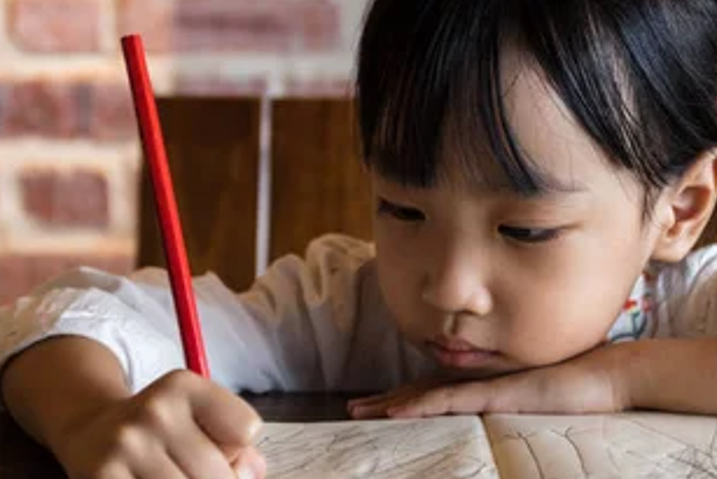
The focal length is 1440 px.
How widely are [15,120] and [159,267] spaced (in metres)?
0.45

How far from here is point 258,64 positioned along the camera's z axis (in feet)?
4.72

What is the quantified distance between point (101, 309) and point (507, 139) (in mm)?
257

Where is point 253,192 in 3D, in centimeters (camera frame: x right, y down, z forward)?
(-8, -4, 114)

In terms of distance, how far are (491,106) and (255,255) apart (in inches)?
15.7

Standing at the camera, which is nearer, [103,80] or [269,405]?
[269,405]

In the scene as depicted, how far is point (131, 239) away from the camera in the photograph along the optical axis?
1485 mm

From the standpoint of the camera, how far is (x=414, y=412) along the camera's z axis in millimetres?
773

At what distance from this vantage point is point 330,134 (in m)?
1.13

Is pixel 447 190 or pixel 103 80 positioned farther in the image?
pixel 103 80

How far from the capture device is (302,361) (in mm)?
1021

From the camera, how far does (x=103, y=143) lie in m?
1.46

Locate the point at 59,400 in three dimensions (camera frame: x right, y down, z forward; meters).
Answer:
(-0.15, 0.08, 0.74)

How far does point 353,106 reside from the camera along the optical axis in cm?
111

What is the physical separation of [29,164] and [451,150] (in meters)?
0.78

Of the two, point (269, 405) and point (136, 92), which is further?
point (269, 405)

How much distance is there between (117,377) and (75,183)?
2.37 feet

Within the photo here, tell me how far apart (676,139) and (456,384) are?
22cm

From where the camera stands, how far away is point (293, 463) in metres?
0.68

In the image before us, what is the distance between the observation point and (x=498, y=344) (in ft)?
2.67

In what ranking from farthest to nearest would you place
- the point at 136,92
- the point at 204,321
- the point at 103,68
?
the point at 103,68, the point at 204,321, the point at 136,92

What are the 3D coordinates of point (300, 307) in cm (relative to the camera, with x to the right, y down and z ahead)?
(-4, 5, 102)

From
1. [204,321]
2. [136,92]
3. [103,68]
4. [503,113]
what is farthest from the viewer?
[103,68]
